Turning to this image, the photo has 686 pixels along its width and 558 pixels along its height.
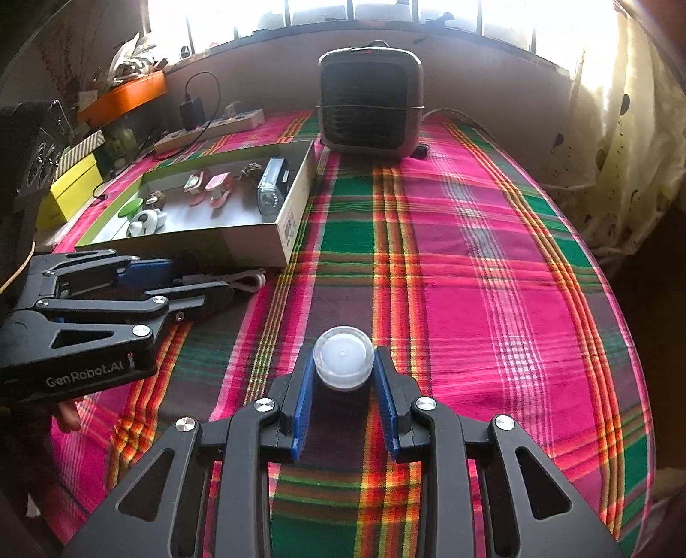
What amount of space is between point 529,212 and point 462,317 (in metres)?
0.167

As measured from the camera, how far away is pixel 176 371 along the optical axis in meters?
0.126

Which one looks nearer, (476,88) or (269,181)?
(269,181)

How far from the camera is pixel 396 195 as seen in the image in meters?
0.223

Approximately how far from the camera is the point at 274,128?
40.2 centimetres

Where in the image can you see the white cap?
(343,363)

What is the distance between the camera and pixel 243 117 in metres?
0.407

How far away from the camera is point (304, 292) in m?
0.159

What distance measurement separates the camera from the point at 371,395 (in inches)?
4.62

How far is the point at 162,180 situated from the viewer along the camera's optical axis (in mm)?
263

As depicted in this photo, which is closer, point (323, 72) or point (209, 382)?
point (209, 382)

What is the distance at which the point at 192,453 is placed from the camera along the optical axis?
2.11 inches

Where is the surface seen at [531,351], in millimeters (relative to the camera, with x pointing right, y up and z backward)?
(111, -37, -122)

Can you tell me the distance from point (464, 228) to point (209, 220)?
0.222 metres

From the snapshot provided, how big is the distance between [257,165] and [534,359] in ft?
0.873

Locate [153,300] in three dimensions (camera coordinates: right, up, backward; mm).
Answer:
(-84, -6, -96)

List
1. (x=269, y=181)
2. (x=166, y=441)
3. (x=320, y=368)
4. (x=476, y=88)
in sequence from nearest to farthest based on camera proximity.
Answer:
1. (x=166, y=441)
2. (x=320, y=368)
3. (x=269, y=181)
4. (x=476, y=88)

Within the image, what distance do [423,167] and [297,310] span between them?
21.9cm
